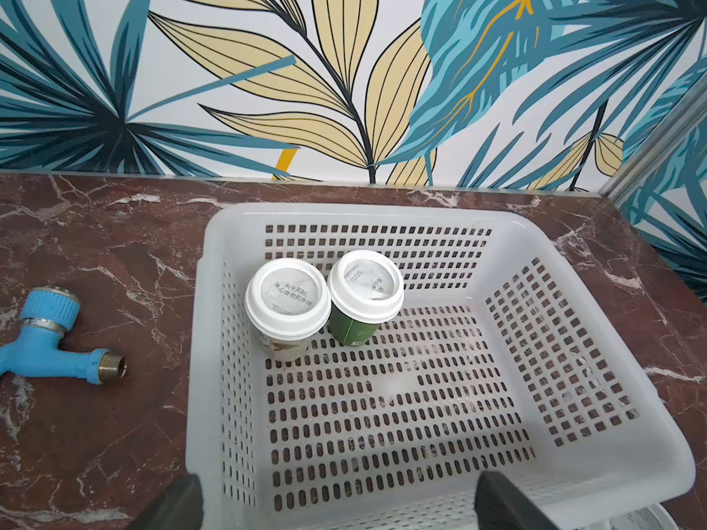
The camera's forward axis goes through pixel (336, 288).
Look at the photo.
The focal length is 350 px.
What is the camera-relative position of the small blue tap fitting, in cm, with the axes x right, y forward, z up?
(-24.5, 27.7, -5.1)
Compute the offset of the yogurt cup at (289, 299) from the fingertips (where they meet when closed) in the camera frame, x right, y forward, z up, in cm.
(-4.2, 20.2, 4.3)
